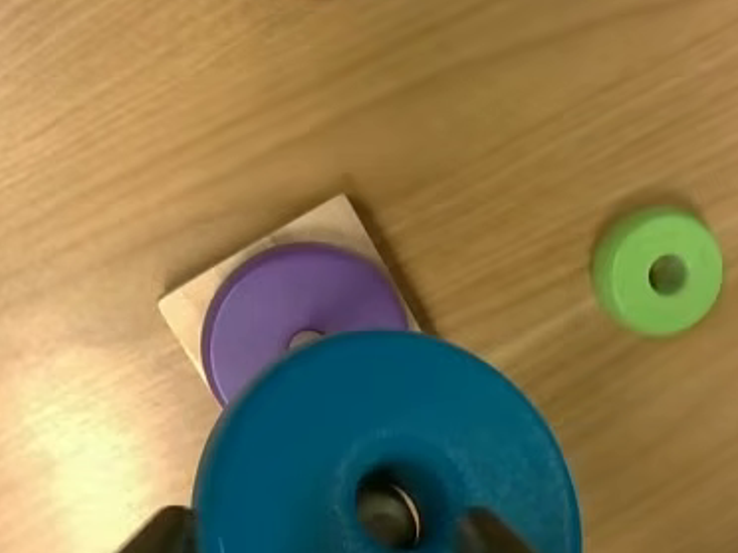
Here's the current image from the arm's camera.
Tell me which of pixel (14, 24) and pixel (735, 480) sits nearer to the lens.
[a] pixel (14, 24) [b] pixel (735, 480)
a
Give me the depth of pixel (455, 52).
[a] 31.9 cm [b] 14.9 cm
a
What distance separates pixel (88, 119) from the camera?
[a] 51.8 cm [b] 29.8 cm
b
